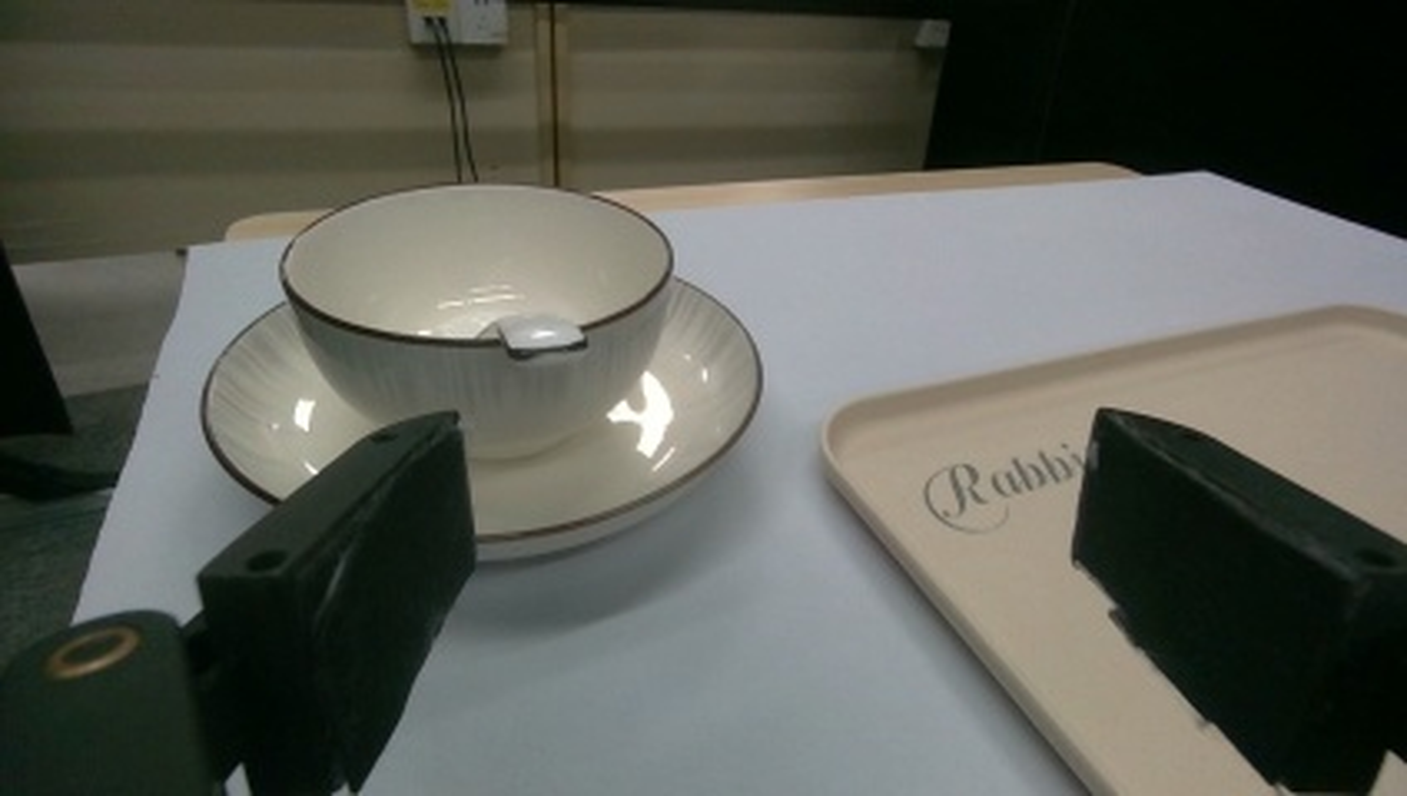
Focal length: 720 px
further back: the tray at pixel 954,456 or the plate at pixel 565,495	The tray.
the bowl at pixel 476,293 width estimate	9.7 cm.
